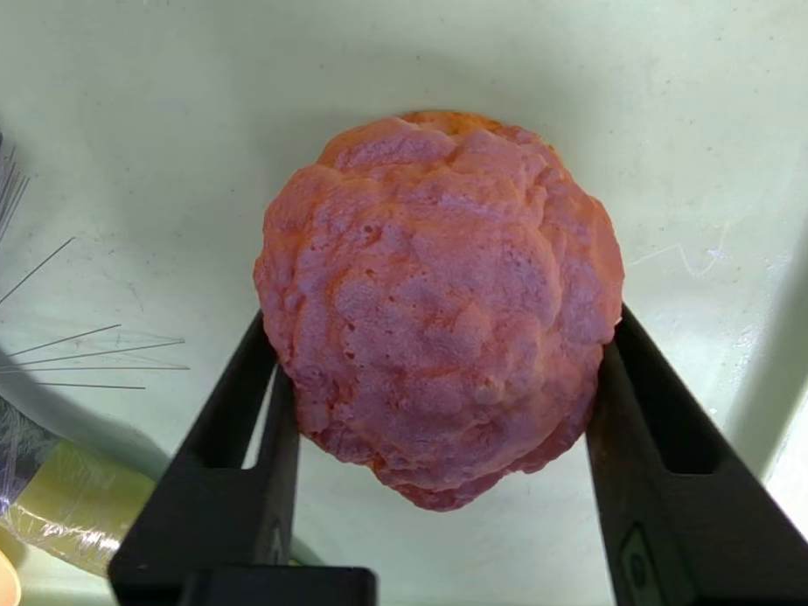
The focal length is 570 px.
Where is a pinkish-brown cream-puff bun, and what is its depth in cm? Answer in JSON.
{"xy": [439, 296], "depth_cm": 8.9}
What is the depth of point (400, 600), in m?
0.20
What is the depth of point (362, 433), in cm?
10.0
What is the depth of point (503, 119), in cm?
11.8
